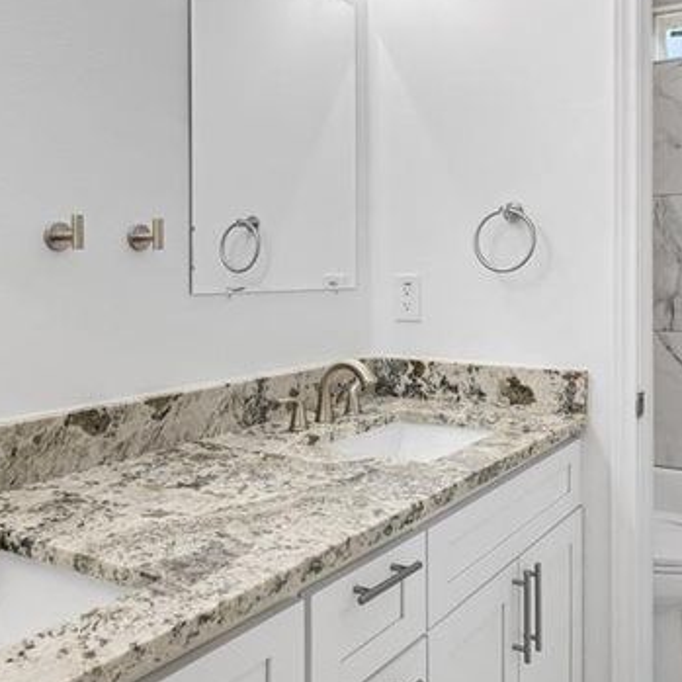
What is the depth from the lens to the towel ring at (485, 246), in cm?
197.7
